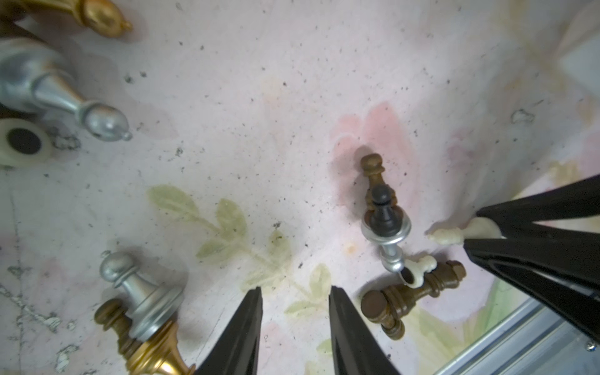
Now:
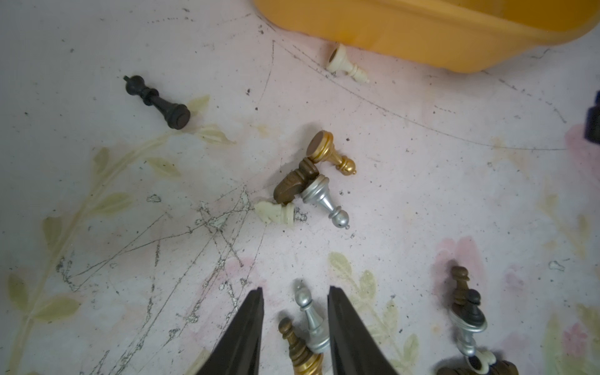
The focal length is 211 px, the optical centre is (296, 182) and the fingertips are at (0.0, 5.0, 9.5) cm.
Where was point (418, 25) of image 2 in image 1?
out of view
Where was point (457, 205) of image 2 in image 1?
[355, 53]
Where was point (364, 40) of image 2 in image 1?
out of view
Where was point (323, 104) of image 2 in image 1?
out of view
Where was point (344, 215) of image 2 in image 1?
[108, 114]
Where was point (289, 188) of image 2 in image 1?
out of view
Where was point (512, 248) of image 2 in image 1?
[455, 106]
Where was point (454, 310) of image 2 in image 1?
[365, 219]
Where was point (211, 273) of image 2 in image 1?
out of view
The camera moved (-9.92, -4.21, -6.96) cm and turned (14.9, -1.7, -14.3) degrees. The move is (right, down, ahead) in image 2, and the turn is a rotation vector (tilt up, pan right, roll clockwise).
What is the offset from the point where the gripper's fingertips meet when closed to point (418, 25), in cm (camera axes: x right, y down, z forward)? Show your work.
Same point in image 1: out of view, so can't triangulate
Depth by eye ≈ 13.0 cm
Right of the camera ≈ 7.6 cm
Down from the camera ≈ -9.2 cm
Offset = (right, down, depth) - fingertips = (7.6, -9.2, 13.0) - (0.0, 5.0, 9.5) = (7.6, -14.2, 3.5) cm
Between the fingers? no
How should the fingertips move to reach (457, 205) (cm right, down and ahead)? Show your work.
Same point in image 1: (355, 53)
Lens distortion: small
Without the rotation = (355, 53) rotated by (-14.9, 1.7, 14.3) degrees = (376, 135)
Parallax in x = 376 - 457 = -81 px
Pixels from centre = 376 - 296 = 80 px
Depth = (focal length * move right - pixels from centre * move ahead) / parallax = (211 * (-9.92) - 80 * (-6.96)) / (-81) = (-2093.12 - (-556.8)) / (-81) = -1536.32 / (-81) = 19.0 cm
Right of the camera ≈ 14.6 cm
Down from the camera ≈ 1.9 cm
Offset = (right, down, depth) - fingertips = (14.6, 1.9, 19.0) - (0.0, 5.0, 9.5) = (14.6, -3.1, 9.5) cm
Between the fingers? no
